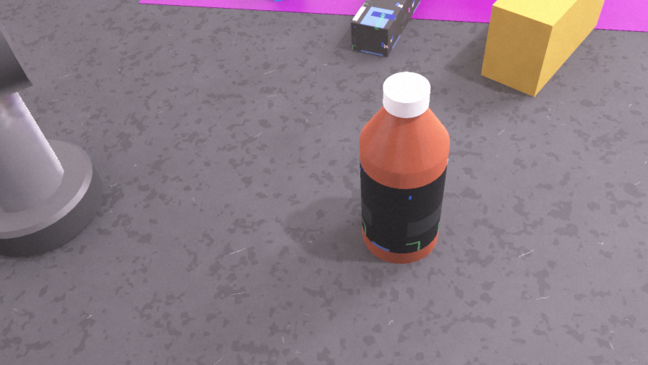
Quick check: how far is the spot at pixel x=500, y=6 from the block at x=535, y=39?
4.5cm

The bottle at x=403, y=172 to the spot at pixel x=377, y=8, how far?
31.5cm

What is the distance between the camera and the block at x=535, y=39?
55.0cm

Please report the distance between the lens and the spot at pixel x=377, y=8.
65.0cm

Depth reading at the spot at pixel x=241, y=92?
63.2cm

The spot at pixel x=64, y=324 farther than the bottle at x=403, y=172 by?
6.9cm

How much more depth does the spot at pixel x=140, y=39 have than the spot at pixel x=40, y=160?
22.3cm

What's the depth to the spot at pixel x=500, y=6?
55.5cm

